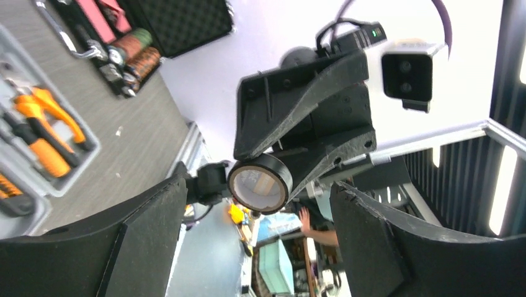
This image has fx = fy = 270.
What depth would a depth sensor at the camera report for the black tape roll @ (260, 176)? Roughly 17.2 cm.
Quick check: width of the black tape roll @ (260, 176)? Something like 3.9 cm.
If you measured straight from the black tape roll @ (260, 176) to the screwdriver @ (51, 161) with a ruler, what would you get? Roughly 31.8 cm in a straight line.
